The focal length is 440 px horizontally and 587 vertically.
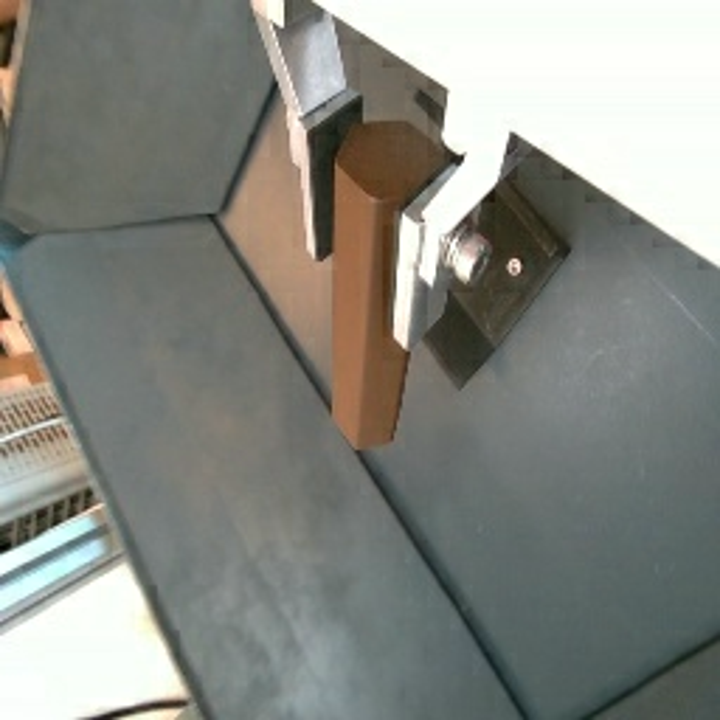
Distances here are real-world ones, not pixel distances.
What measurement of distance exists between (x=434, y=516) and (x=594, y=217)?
0.225 m

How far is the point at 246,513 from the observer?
1.327 ft

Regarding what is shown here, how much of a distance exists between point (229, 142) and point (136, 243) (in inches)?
5.47

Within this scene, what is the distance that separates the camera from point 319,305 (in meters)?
0.440

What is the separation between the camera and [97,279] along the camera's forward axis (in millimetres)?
474

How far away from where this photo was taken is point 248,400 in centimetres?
43.6

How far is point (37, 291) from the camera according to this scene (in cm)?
46.8

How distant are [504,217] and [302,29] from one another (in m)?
0.251

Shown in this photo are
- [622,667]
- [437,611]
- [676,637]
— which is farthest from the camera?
[437,611]

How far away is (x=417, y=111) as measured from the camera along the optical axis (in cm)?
36.5

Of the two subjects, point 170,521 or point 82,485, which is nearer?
point 170,521

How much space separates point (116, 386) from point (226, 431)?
119 millimetres

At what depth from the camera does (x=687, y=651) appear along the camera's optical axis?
1.001 feet

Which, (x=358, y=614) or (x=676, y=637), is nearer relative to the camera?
(x=676, y=637)

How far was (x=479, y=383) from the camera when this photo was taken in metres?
0.363

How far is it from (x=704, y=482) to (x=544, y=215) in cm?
17.3

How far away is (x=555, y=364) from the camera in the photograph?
0.331 metres

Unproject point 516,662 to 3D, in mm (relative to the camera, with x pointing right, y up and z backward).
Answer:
(140, -194, -371)

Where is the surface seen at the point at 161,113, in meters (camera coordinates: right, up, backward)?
(-0.192, 0.187, -0.440)

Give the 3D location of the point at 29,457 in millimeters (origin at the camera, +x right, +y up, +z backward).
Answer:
(-717, -162, -966)

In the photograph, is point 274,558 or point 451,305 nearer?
point 451,305

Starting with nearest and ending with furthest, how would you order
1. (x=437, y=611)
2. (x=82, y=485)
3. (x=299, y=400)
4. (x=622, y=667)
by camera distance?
(x=622, y=667) → (x=437, y=611) → (x=299, y=400) → (x=82, y=485)

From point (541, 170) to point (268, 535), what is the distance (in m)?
0.321
